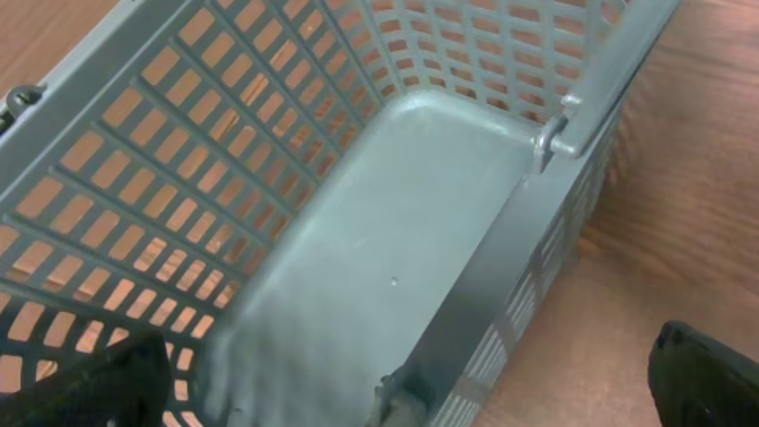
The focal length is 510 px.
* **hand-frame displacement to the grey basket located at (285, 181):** 0.111 metres left, 0.144 metres down, 0.342 metres forward
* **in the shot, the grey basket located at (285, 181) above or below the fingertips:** above
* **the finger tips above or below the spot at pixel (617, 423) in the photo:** above
